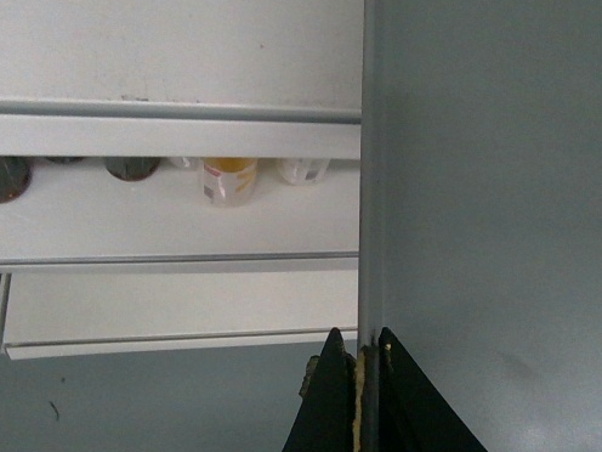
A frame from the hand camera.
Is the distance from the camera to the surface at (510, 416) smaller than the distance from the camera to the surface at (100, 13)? yep
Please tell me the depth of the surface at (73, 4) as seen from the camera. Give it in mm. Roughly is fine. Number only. 301
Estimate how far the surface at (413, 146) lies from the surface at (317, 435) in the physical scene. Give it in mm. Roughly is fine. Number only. 74
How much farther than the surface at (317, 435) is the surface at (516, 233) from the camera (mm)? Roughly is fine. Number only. 48
